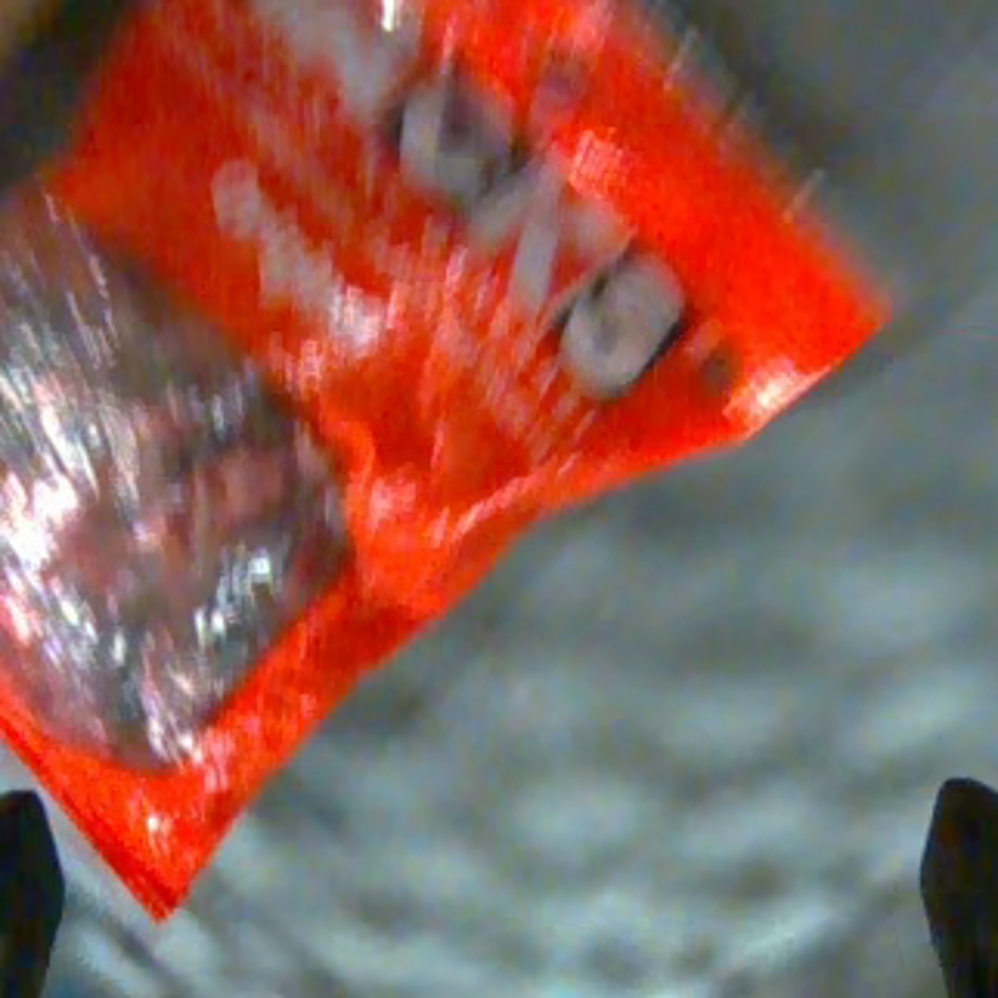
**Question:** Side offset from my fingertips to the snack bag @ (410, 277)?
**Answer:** 11 mm left

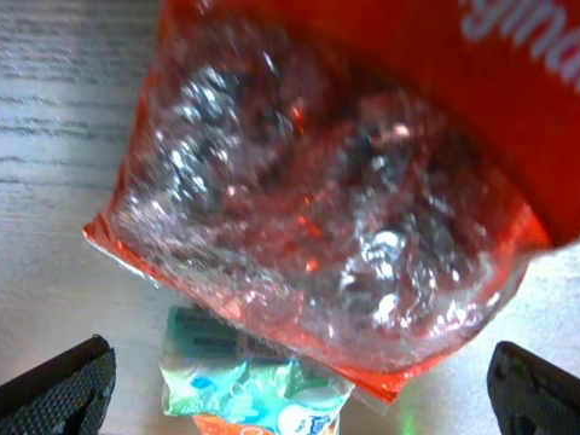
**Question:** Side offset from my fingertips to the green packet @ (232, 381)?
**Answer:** 24 mm left

